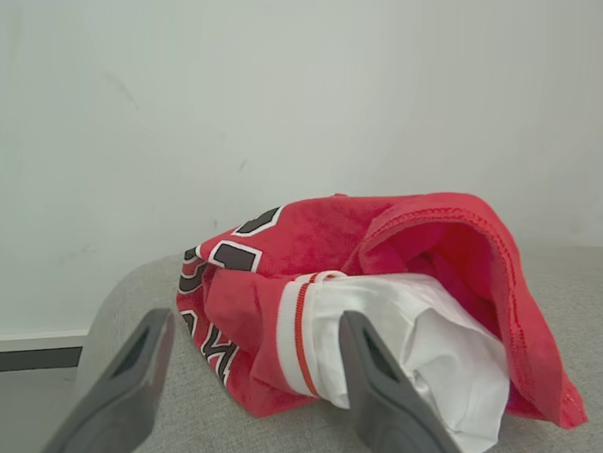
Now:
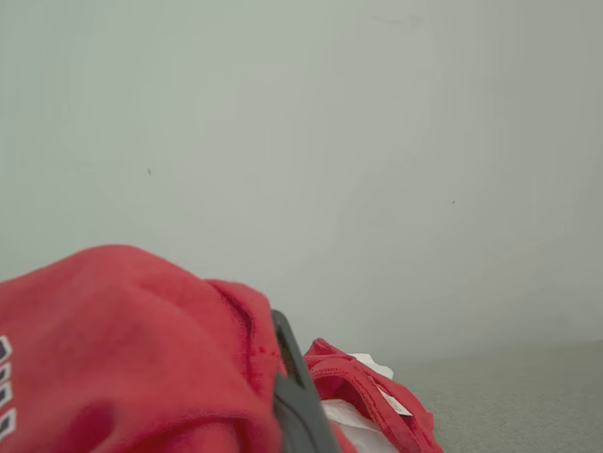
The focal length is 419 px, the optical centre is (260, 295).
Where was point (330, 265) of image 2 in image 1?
[340, 110]
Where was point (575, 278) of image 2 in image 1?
[598, 183]
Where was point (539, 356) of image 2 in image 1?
[596, 258]
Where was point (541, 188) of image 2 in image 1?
out of view
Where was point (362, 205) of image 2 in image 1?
[398, 30]
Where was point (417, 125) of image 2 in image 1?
out of view
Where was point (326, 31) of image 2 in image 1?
out of view
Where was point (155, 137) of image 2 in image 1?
out of view
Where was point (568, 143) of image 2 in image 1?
out of view
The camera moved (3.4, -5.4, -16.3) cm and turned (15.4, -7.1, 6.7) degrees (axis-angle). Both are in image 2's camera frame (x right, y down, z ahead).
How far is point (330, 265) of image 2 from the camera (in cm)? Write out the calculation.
Same point in image 1: (340, 110)
Lens distortion: small
Corrected for the turn = (340, 110) rotated by (-15.4, 7.1, -6.7) degrees = (372, 219)
Disparity in y = 219 − 265 = -46 px
Pixels from centre = 219 − 295 = -76 px
Depth = (focal length × move down − pixels from centre × move ahead) / disparity = (419 × (-5.4) − (-76) × (-16.3)) / (-46) = (-2262.6 − 1238.8) / (-46) = -3501.4 / (-46) = 76.1 cm
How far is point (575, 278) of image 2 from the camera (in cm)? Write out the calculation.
Same point in image 1: (598, 183)
Lens distortion: too large to triangulate
Estimated depth ≈ 89.6 cm
